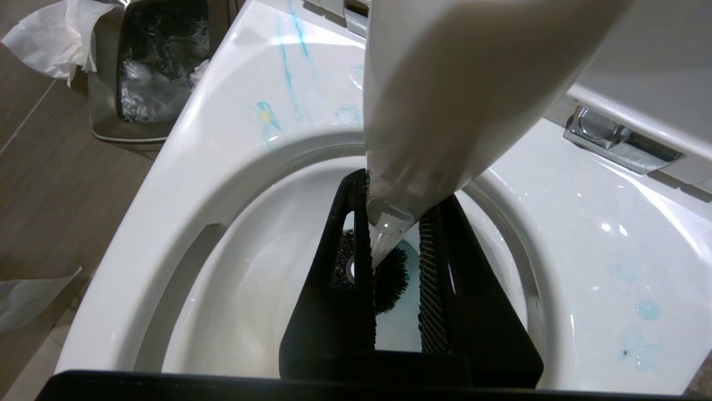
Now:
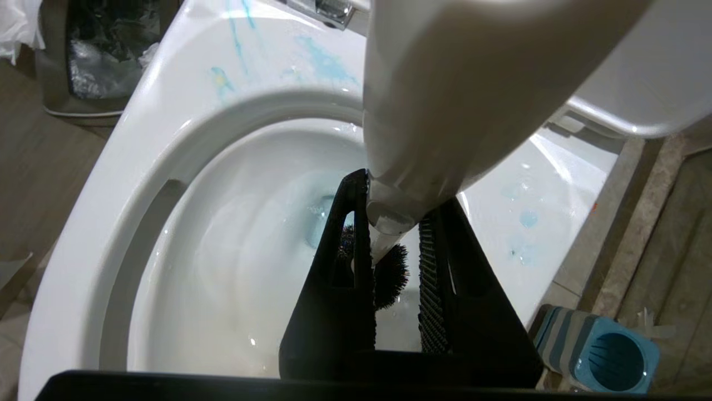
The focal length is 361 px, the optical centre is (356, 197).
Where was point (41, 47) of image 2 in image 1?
[93, 69]
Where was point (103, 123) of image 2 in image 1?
[149, 148]
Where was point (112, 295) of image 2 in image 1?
[139, 353]
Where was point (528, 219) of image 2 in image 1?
[646, 310]
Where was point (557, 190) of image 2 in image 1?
[690, 273]
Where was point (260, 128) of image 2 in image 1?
[309, 167]
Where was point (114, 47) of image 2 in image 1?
[166, 65]
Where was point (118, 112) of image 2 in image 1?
[163, 139]
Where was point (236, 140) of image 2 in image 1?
[282, 178]
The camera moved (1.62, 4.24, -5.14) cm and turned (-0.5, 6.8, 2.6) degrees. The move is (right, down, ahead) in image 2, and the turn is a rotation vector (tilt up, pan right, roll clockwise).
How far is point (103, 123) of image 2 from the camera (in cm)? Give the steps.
Same point in image 1: (149, 148)
Lens distortion: small
With the camera's turn undone = (149, 148) rotated by (0.5, -6.8, -2.6) degrees = (85, 152)
Parallax in y = 152 − 123 = 29 px
Pixels from centre = 152 − 197 = -45 px
Depth = (focal length × move down − pixels from centre × move ahead) / parallax = (361 × 4.24 − (-45) × (-5.14)) / 29 = (1530.64 − 231.3) / 29 = 1299.34 / 29 = 44.8 cm
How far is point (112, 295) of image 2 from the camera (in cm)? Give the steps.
Same point in image 1: (139, 353)
Lens distortion: small
With the camera's turn undone = (139, 353) rotated by (0.5, -6.8, -2.6) degrees = (85, 374)
Parallax in y = 374 − 295 = 79 px
Pixels from centre = 374 − 197 = 177 px
Depth = (focal length × move down − pixels from centre × move ahead) / parallax = (361 × 4.24 − 177 × (-5.14)) / 79 = (1530.64 − (-909.78)) / 79 = 2440.42 / 79 = 30.9 cm
